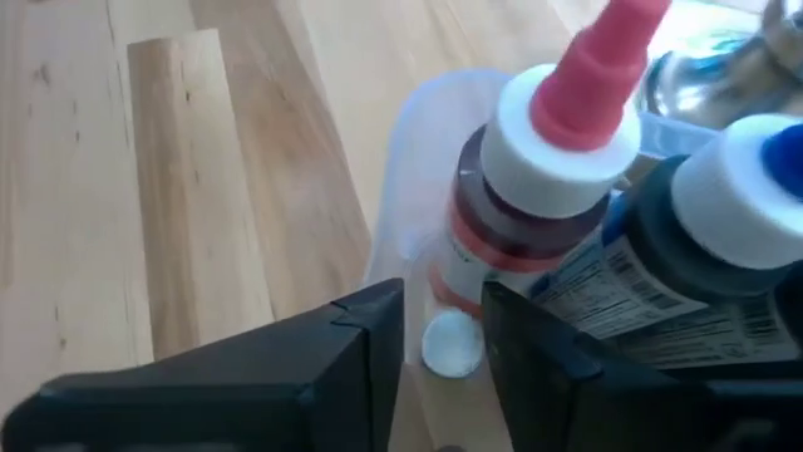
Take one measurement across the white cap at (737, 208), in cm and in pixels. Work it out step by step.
True size ≈ 2.6 cm
Edges: (733, 125), (740, 266)
Size in pixels = sqrt((740 - 733)^2 + (266 - 125)^2) = 141 px
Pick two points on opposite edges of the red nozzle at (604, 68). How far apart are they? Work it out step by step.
True size ≈ 1.1 cm
Edges: (566, 51), (635, 83)
Size in pixels = sqrt((635 - 566)^2 + (83 - 51)^2) = 76 px
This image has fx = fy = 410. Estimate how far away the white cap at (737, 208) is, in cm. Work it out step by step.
Distance = focal length * true size / size in pixels = 410 * 2.6 / 141 = 7.6 cm
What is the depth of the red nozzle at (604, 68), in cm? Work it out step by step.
Distance = focal length * true size / size in pixels = 410 * 1.1 / 76 = 5.9 cm
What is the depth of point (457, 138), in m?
0.185
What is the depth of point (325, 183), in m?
0.174
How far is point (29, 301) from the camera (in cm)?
14.9
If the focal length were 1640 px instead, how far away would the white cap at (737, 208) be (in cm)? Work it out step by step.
Distance = focal length * true size / size in pixels = 1640 * 2.6 / 141 = 30.2 cm
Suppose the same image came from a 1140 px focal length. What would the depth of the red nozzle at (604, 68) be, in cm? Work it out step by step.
Distance = focal length * true size / size in pixels = 1140 * 1.1 / 76 = 16.5 cm
